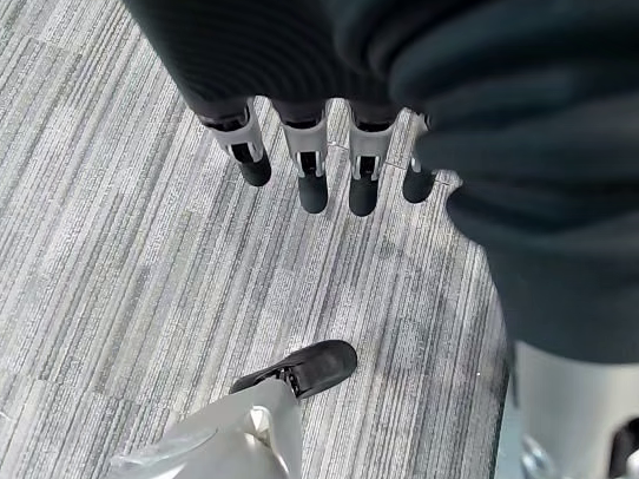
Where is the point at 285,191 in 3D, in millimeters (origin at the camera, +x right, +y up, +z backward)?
(-50, 72, -577)

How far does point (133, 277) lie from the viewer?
1.690 ft

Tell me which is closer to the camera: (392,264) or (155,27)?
(155,27)

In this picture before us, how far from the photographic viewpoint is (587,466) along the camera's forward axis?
0.08 m

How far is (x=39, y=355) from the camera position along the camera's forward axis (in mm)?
476

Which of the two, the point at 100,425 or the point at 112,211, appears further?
the point at 112,211

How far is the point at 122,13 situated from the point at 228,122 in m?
0.64

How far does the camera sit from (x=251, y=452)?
23.0cm

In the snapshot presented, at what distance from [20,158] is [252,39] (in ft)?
1.99

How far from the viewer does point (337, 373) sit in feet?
1.64

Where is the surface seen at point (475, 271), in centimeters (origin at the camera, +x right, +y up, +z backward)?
(25.9, -5.4, -59.0)

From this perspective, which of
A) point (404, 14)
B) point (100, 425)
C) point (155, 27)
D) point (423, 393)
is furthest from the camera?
point (423, 393)

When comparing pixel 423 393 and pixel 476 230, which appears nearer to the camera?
pixel 476 230

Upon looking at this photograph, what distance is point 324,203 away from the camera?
7.63 inches

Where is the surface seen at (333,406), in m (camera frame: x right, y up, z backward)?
(0.020, -0.237, -0.507)

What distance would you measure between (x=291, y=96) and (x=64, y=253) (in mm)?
538

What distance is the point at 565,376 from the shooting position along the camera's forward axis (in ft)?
0.23

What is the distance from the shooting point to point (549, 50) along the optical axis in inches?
1.81

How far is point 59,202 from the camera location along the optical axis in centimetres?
52.8

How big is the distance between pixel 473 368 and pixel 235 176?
47.2 centimetres

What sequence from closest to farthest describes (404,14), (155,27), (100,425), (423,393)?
(404,14)
(155,27)
(100,425)
(423,393)

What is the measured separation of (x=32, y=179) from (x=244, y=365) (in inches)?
14.83

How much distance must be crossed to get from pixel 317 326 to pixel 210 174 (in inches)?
10.84
